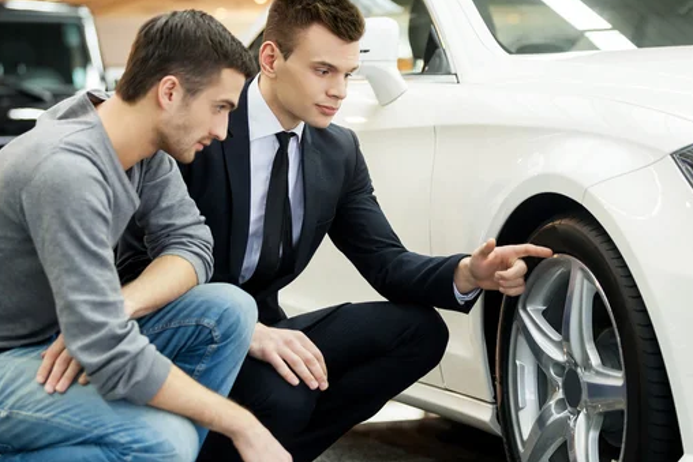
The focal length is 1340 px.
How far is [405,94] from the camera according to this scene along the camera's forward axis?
3426 mm

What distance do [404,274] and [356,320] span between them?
0.15 meters

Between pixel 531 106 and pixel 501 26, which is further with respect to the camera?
pixel 501 26

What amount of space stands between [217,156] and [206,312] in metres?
0.52

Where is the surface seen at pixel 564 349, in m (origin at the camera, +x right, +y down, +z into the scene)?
(0.46, 0.25, 2.84)

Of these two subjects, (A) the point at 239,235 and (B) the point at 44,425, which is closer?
(B) the point at 44,425

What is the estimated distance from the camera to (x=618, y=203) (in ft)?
8.24

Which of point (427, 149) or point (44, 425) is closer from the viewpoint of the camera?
point (44, 425)

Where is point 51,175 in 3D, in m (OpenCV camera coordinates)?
(-0.49, -0.09, 2.25)

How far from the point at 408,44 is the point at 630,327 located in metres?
1.48

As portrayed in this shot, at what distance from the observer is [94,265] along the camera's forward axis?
2241 mm

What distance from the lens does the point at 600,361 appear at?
2.75 meters

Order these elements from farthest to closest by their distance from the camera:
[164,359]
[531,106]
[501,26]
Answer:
1. [501,26]
2. [531,106]
3. [164,359]

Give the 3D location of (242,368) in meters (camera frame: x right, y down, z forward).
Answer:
(-0.22, 0.29, 2.87)

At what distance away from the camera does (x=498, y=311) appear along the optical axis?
3.11 meters

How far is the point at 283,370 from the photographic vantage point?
282 centimetres

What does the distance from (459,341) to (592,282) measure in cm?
59

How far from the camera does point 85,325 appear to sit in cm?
223

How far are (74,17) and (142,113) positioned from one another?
6336mm

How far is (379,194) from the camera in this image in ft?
11.4

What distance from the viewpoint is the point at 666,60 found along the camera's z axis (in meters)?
2.83

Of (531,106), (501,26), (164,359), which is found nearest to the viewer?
(164,359)

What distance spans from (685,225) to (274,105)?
109 centimetres
